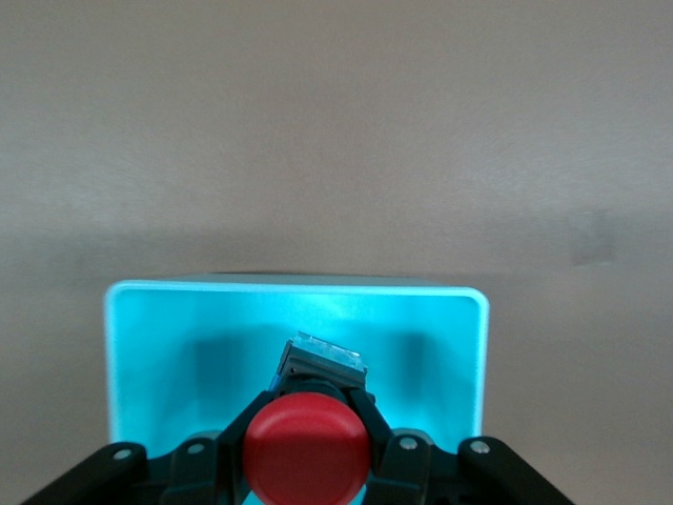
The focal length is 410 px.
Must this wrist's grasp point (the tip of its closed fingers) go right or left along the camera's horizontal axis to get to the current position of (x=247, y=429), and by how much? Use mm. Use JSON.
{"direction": "left", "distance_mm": 18}

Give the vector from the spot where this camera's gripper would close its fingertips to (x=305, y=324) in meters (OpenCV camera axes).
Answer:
(-0.008, -0.025, 0.059)

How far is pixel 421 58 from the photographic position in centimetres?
21.2

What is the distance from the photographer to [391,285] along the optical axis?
6.46 inches

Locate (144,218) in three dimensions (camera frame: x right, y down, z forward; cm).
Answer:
(-10.5, -2.1, 21.8)

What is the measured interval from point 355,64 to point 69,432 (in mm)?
258

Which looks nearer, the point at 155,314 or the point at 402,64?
the point at 155,314

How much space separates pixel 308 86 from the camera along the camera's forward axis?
0.698ft

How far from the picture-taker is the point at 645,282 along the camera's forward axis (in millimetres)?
225

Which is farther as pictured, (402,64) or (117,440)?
(402,64)

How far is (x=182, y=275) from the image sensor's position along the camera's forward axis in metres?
0.221

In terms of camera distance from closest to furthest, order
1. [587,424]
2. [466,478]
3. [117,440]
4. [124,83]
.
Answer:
1. [466,478]
2. [117,440]
3. [124,83]
4. [587,424]

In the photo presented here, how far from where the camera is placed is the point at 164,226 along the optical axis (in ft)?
0.718

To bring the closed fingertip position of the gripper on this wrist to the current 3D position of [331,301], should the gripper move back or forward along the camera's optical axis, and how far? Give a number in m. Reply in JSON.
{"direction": "forward", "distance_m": 0.058}

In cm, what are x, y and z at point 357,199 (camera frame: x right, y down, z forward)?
(0.9, -3.1, 21.8)

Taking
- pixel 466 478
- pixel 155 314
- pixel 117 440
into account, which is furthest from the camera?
pixel 155 314

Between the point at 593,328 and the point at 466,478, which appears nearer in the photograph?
the point at 466,478

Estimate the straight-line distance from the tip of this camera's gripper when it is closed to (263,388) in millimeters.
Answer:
72

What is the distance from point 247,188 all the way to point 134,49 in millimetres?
92

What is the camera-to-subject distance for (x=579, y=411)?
0.761ft

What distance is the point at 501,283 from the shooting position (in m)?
0.224

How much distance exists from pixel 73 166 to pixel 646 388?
34.1 centimetres

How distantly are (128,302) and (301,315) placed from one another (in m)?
0.089

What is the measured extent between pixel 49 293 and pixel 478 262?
236 mm

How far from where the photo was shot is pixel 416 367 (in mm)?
226

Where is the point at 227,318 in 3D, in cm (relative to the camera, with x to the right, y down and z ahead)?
(-6.1, 3.3, 22.2)

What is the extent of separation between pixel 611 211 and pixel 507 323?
0.083 metres
